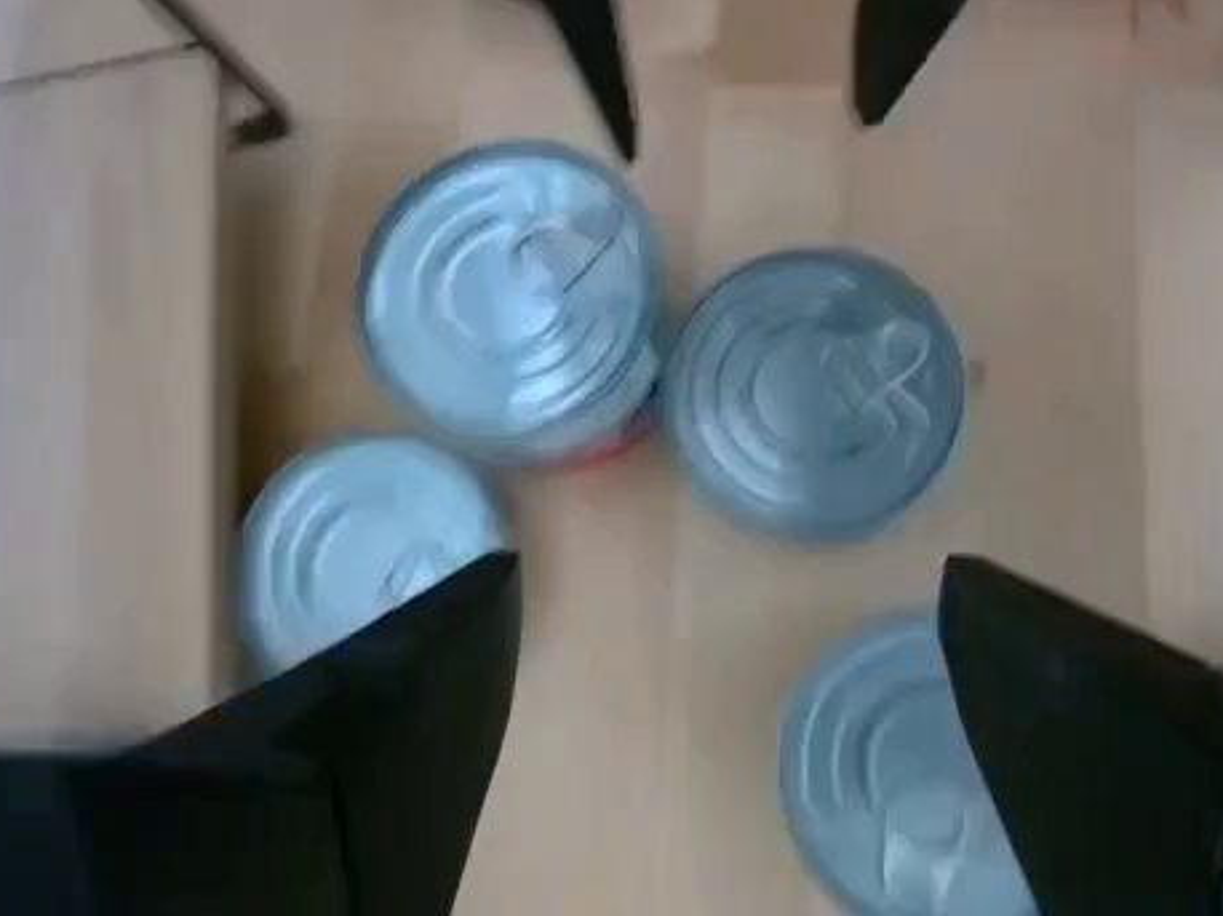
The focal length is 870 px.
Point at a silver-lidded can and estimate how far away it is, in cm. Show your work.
Pixel: (813, 404)
Endpoints: (711, 498), (921, 288)
Apparent span = sqrt((921 - 711)**2 + (498 - 288)**2) = 297 px
Actual span ~ 8.5 cm
Depth = focal length * actual span / apparent span = 870 * 8.5 / 297 = 24.9 cm
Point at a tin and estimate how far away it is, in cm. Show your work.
Pixel: (372, 516)
Endpoints: (241, 592), (462, 468)
Apparent span = sqrt((462 - 241)**2 + (592 - 468)**2) = 253 px
Actual span ~ 7.7 cm
Depth = focal length * actual span / apparent span = 870 * 7.7 / 253 = 26.5 cm
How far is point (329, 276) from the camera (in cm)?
31.5
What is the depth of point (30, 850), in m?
0.04
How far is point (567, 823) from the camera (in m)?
0.26
